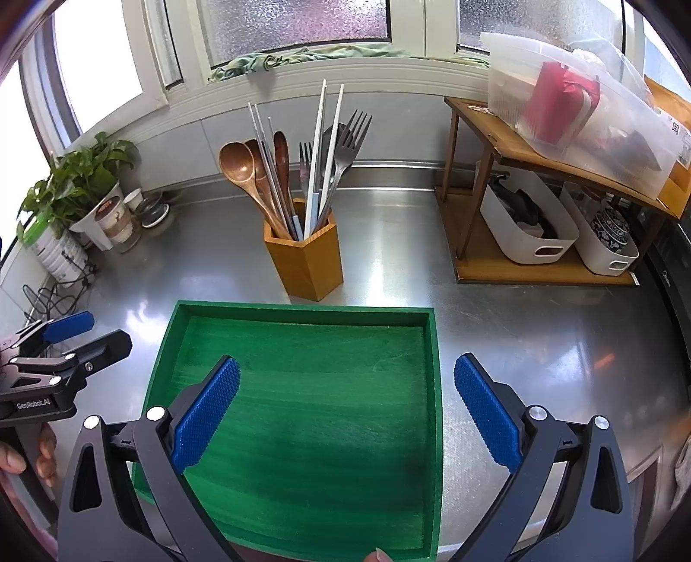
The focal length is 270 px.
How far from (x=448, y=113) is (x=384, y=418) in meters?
0.47

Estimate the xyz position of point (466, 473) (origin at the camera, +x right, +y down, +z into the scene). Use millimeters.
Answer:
(125, 194, 201)

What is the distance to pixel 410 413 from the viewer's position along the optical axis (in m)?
0.24

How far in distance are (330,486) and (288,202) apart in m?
0.31

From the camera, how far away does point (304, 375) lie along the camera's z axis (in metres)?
0.27

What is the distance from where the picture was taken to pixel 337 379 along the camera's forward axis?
26.8 centimetres

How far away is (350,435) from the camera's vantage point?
0.23 m

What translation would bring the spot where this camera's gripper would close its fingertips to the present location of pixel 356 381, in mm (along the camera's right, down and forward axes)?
(11, 65, 137)

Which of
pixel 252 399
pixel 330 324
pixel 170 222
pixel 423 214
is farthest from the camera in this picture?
pixel 170 222

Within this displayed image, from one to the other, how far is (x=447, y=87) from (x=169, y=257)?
0.58 m

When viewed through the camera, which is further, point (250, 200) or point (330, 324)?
point (250, 200)

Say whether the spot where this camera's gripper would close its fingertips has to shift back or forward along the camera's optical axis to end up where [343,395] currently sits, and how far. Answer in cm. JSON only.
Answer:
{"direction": "forward", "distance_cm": 12.8}

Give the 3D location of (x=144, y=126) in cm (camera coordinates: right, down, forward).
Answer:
(-42.9, -33.7, 37.3)

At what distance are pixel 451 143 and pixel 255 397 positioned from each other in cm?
43.9

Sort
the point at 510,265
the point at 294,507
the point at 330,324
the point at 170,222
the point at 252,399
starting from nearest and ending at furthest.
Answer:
the point at 294,507
the point at 252,399
the point at 330,324
the point at 510,265
the point at 170,222

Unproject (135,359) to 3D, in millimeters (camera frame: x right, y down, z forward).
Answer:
(-319, 114, 301)

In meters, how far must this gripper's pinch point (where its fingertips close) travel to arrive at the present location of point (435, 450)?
0.15

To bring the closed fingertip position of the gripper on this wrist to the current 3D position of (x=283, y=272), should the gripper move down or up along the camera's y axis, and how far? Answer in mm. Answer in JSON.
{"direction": "up", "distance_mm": 50}

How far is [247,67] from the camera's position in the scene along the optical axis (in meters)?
0.31

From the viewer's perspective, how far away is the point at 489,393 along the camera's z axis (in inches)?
3.08

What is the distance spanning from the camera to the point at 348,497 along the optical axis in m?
0.19

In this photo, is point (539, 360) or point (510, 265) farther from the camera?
point (510, 265)

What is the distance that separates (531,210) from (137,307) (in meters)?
0.63

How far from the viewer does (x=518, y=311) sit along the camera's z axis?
0.31m

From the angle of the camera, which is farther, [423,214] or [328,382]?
[423,214]

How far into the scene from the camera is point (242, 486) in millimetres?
198

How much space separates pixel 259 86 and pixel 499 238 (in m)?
0.47
